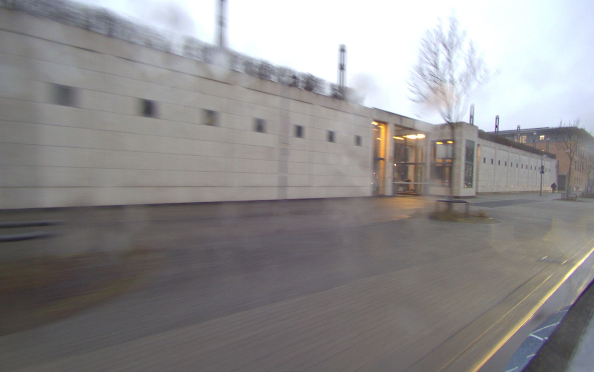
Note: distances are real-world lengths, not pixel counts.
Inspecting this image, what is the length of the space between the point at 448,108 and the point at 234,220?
29.3ft

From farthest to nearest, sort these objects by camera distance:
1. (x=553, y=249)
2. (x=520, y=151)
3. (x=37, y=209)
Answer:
(x=520, y=151) → (x=37, y=209) → (x=553, y=249)

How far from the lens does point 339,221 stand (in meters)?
9.29

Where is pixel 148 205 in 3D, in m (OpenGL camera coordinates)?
(-5.15, -0.80, -10.98)

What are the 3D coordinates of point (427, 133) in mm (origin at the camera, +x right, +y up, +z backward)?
(10910, 3801, -24984)

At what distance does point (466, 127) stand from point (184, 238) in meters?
21.2

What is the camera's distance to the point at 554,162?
2086 inches

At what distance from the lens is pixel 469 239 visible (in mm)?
7534

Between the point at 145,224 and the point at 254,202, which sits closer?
the point at 145,224

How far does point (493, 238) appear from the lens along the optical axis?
7764 mm

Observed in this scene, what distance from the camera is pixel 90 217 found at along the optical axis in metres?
8.31

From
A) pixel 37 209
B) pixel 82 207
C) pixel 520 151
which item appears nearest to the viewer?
pixel 37 209

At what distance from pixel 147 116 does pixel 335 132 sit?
981 centimetres

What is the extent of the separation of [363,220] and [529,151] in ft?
148

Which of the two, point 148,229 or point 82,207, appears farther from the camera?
point 82,207

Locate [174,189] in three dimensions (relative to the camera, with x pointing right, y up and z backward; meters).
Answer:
(-4.49, -0.27, -11.64)

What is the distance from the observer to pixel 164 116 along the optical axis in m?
11.4

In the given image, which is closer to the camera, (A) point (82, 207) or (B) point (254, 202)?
(A) point (82, 207)

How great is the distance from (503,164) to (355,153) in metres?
27.3

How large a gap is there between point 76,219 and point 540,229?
13361mm

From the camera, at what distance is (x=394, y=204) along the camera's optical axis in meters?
15.2

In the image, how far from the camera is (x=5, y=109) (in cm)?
858

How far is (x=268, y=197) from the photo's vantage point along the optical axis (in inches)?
568
